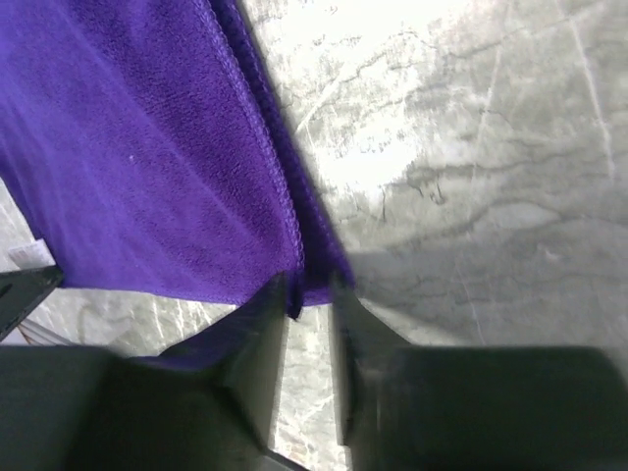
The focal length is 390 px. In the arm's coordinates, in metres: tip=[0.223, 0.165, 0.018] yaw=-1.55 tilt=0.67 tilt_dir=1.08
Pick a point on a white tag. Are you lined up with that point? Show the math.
White tag: at (33, 255)
Going straight down, the gripper lands at: (308, 280)
Offset right in the image ≈ -0.283 m
Offset up in the image ≈ -0.093 m, ignoring height (the point only appears above the landing spot because of the viewpoint)
Image right, in the arm's axes = (cos(yaw), sin(yaw)) = (cos(-1.55), sin(-1.55)) = (0.021, -1.000)
Image up, in the arm's axes = (-sin(yaw), cos(yaw)) = (1.000, 0.021)
Move = offset right × image right + offset up × image up = -0.283 × (0.021, -1.000) + (-0.093) × (1.000, 0.021) = (-0.099, 0.281) m
New position = tip + move = (0.223, 0.165) + (-0.099, 0.281) = (0.124, 0.446) m
Length of the move = √((-0.099)² + 0.281²) = 0.298 m
Lined up (within 0.02 m)? 0.298 ≥ 0.02, so no
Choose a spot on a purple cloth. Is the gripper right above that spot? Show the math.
Purple cloth: at (149, 159)
Going straight down, the gripper lands at: (308, 280)
Offset right in the image ≈ -0.087 m
Offset up in the image ≈ 0.031 m
Image right, in the arm's axes = (cos(yaw), sin(yaw)) = (cos(-1.55), sin(-1.55)) = (0.021, -1.000)
Image up, in the arm's axes = (-sin(yaw), cos(yaw)) = (1.000, 0.021)
Move = offset right × image right + offset up × image up = -0.087 × (0.021, -1.000) + 0.031 × (1.000, 0.021) = (0.029, 0.088) m
New position = tip + move = (0.223, 0.165) + (0.029, 0.088) = (0.252, 0.253) m
Length of the move = √(0.029² + 0.088²) = 0.093 m
Lined up (within 0.02 m)? 0.093 ≥ 0.02, so no
